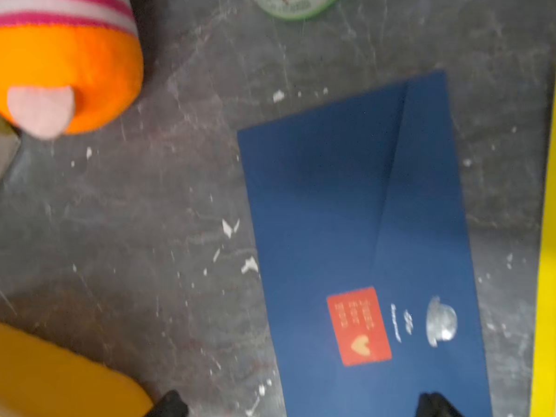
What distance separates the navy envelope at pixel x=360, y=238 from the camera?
0.160 m
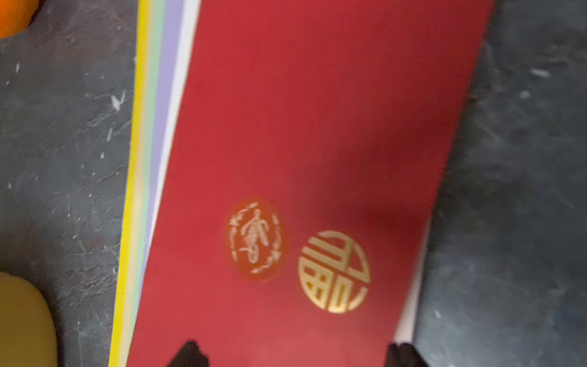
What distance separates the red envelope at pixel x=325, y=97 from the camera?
0.132 m
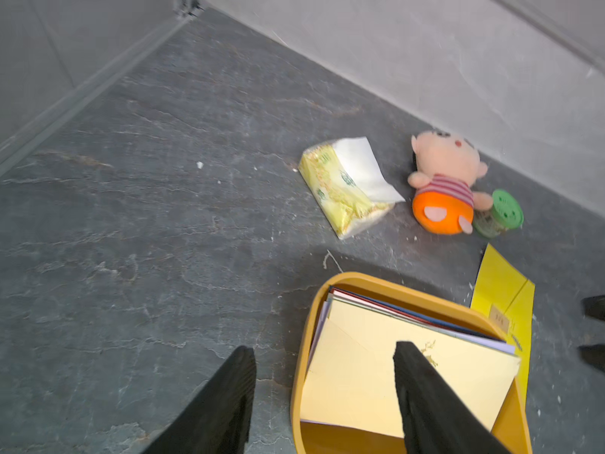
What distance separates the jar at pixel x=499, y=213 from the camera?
0.395 m
